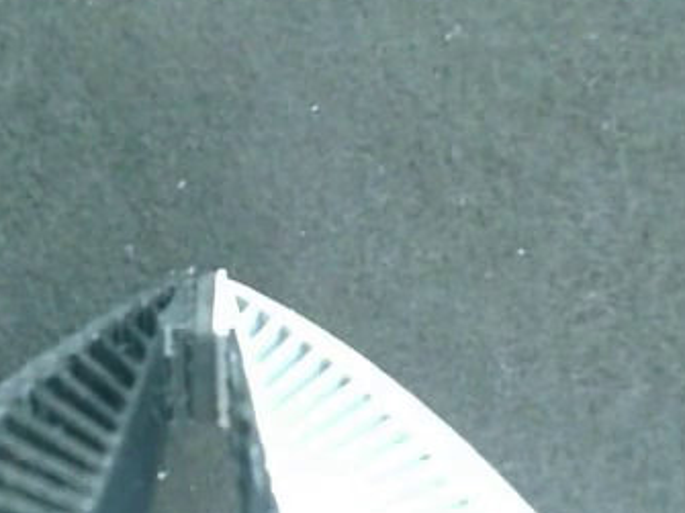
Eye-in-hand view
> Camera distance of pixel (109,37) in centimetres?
14.2
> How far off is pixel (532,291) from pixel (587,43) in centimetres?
3.9
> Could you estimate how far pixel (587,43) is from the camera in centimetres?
14.2
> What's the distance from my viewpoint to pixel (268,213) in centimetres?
14.5
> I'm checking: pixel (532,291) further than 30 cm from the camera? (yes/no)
No
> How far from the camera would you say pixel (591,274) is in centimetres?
14.5
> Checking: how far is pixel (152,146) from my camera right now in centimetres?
14.4
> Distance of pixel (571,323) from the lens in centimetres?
14.6
